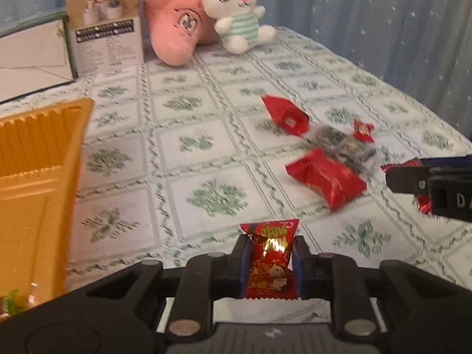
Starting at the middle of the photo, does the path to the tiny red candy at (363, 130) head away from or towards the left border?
away from
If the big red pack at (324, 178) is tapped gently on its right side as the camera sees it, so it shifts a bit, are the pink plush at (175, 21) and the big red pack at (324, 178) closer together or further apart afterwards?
closer together
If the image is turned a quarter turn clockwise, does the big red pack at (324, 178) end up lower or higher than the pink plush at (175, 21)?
lower
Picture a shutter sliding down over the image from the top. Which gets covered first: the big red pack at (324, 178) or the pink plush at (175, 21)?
the pink plush
